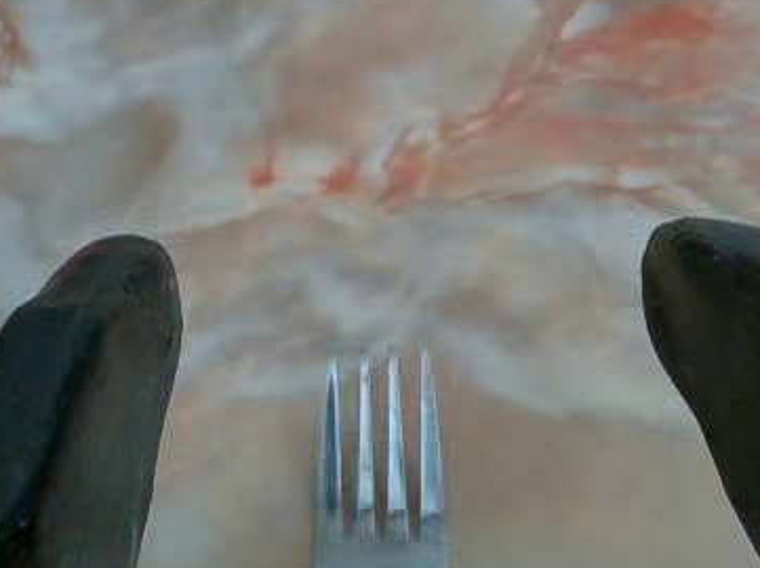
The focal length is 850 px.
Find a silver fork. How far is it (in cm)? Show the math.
Position in the image: (369, 531)
Edge pixels: (316, 531), (445, 531)
Span in the image = 445 - 316 = 129 px
Actual span ≈ 2.3 cm
Distance from the camera = focal length · actual span / span in the image = 850 · 2.3 / 129 = 15.2 cm
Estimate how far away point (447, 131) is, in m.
0.249
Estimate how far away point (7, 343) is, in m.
0.071
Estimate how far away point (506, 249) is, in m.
0.207
